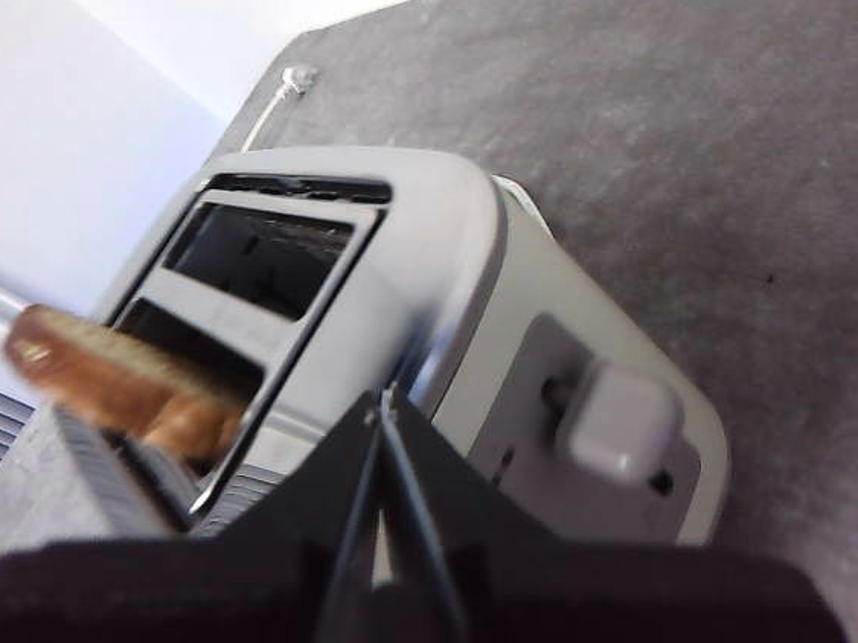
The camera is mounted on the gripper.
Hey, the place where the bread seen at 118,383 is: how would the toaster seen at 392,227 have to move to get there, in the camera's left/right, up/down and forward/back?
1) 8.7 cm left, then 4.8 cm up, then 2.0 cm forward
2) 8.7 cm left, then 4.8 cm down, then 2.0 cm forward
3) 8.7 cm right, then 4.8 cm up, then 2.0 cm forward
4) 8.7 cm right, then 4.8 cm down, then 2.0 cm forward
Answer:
2
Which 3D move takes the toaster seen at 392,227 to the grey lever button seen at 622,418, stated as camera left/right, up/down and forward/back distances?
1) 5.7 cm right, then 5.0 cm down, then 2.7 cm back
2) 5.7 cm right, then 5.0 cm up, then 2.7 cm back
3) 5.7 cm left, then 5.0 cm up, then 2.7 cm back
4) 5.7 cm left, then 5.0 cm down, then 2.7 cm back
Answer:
1
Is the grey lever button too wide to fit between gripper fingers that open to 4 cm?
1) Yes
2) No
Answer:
2
